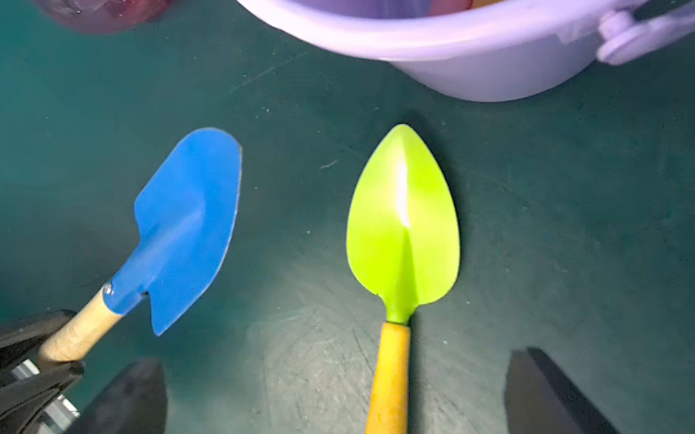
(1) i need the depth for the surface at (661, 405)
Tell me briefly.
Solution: The distance from the camera to the surface at (661, 405) is 26.1 cm.
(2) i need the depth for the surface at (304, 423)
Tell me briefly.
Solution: The distance from the camera to the surface at (304, 423) is 33.0 cm.
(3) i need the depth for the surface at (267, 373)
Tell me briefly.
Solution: The distance from the camera to the surface at (267, 373) is 34.1 cm.
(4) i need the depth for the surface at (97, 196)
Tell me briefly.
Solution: The distance from the camera to the surface at (97, 196) is 41.3 cm.
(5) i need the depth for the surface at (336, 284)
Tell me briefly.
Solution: The distance from the camera to the surface at (336, 284) is 32.5 cm.
